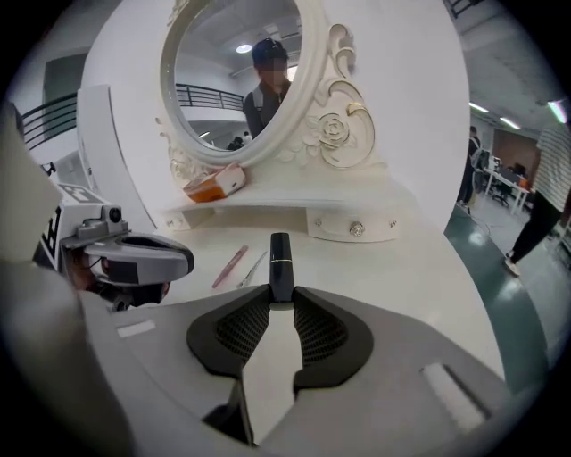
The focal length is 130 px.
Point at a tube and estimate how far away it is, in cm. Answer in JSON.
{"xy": [280, 261], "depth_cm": 12.1}
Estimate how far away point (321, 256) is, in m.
0.22
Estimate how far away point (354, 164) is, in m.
0.25
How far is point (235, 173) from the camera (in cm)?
30.3
